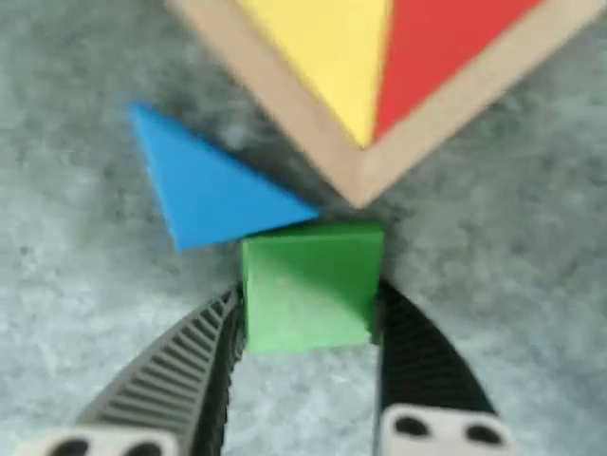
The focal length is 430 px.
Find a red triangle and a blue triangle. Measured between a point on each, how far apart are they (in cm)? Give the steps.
Red triangle: at (446, 47), depth ~ 8.7 cm
Blue triangle: at (209, 194), depth ~ 9.8 cm
Difference across the image ~ 5.8 cm
Depth difference = 9.8 - 8.7 = 1.1 cm
Distance = sqrt(difference across the image**2 + depth difference**2) = sqrt(5.8**2 + 1.1**2) = 5.9 cm
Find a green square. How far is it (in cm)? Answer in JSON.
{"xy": [308, 285], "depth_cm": 10.6}
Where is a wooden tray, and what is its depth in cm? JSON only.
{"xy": [285, 104], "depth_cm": 9.0}
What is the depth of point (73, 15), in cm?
8.9
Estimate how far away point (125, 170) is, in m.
0.10
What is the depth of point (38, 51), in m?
0.09
